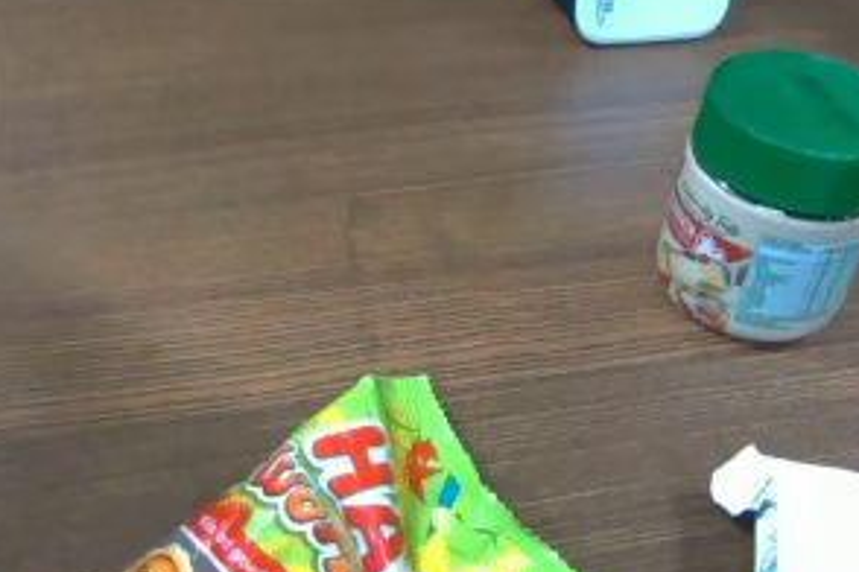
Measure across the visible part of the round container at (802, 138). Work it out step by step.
True span ≈ 9.9 cm
Edge pixels: (733, 332), (829, 60)
Apparent span = √((829 - 733)² + (332 - 60)²) = 288 px
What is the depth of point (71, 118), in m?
0.43
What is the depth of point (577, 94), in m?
0.46
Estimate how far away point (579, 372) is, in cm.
32.0
